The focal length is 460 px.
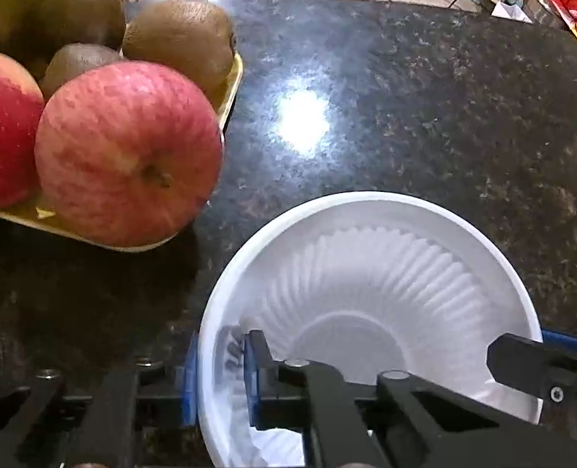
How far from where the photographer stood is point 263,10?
31.3 cm

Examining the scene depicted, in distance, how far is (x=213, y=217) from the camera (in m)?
0.232

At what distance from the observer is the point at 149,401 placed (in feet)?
0.312

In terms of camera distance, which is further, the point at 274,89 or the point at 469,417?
the point at 274,89

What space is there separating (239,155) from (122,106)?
0.096 meters

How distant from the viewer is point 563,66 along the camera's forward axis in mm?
353

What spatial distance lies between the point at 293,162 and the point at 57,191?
0.431ft

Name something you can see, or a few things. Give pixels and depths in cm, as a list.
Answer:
- ribbed white plastic bowl (373,289): 19.8 cm

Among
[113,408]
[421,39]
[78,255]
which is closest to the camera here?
[113,408]

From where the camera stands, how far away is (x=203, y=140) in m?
0.183

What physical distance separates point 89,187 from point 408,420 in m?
0.143

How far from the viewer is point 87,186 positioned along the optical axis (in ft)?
0.544

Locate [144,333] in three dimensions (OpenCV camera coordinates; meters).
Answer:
(-0.066, 0.047, 0.201)

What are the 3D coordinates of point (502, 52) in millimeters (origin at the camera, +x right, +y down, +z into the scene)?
(189, -154, 340)

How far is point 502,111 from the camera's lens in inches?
11.98

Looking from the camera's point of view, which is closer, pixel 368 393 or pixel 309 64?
pixel 368 393

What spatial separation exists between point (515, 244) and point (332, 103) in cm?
14.4

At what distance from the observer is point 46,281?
20.3cm
